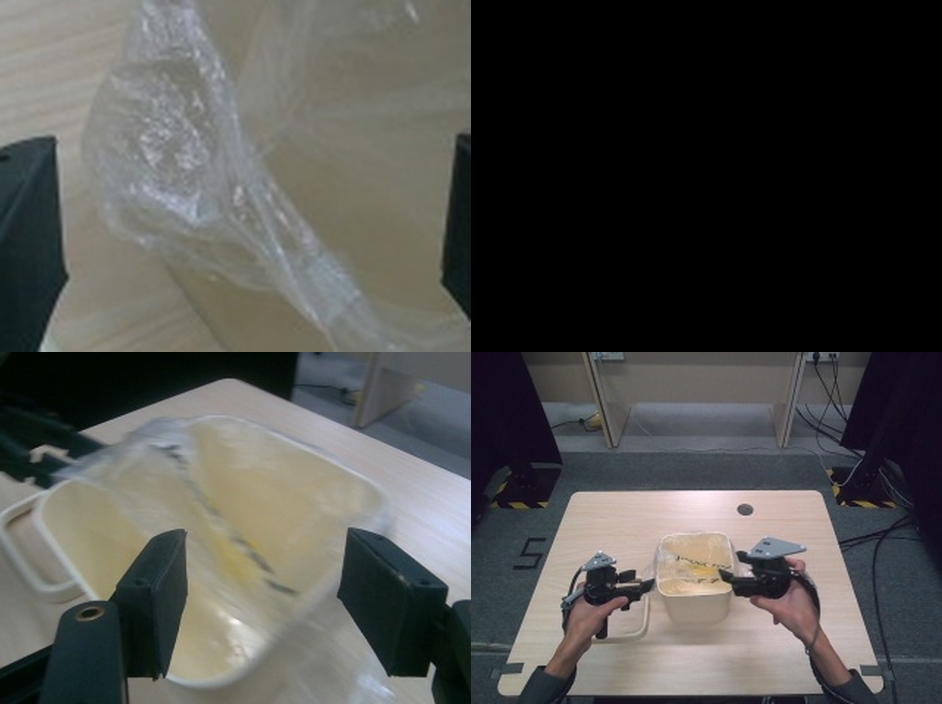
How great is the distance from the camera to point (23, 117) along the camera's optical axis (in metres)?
0.23

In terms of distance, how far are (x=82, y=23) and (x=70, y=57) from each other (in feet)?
0.07

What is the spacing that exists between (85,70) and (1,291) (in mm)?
191

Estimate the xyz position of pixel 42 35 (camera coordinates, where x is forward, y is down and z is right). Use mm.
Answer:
(257, -55, -76)

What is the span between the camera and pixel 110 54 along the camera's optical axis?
26.4 centimetres

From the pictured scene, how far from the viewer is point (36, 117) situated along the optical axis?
23.5 cm

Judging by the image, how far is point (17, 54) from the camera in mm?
247

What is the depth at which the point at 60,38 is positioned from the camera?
26.0cm

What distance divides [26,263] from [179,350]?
128mm

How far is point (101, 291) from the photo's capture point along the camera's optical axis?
20.8 cm

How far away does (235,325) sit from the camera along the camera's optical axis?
0.21 m

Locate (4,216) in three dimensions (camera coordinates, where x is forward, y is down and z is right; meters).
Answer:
(0.079, 0.005, -0.027)

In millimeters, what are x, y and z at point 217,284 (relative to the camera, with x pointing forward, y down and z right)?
(214, 34, -6)

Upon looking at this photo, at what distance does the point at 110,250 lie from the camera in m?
0.22

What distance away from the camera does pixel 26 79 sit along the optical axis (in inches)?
9.55
